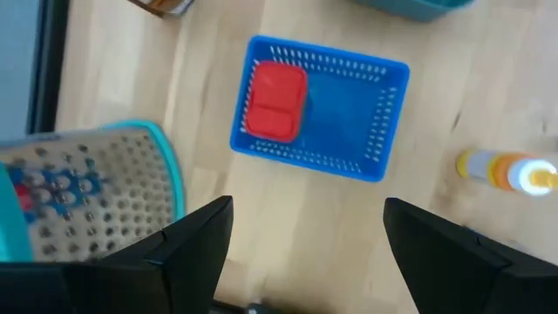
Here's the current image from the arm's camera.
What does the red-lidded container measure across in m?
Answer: 0.048 m
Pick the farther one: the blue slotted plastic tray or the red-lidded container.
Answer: The blue slotted plastic tray
